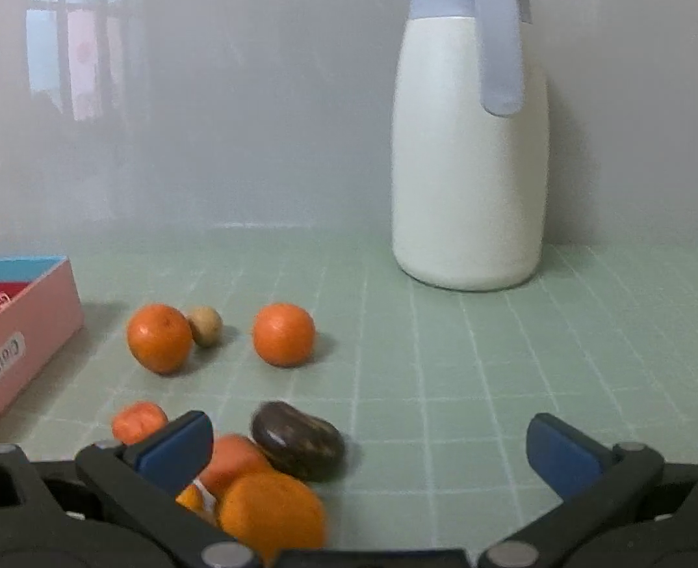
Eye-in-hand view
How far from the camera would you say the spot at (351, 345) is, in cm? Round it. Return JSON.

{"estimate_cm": 31}

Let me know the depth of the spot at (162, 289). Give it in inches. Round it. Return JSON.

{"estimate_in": 16}

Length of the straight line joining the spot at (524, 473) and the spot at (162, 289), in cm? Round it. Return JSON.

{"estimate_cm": 32}

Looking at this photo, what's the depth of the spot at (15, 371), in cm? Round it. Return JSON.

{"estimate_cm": 26}

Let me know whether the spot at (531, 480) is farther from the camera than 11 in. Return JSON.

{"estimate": false}

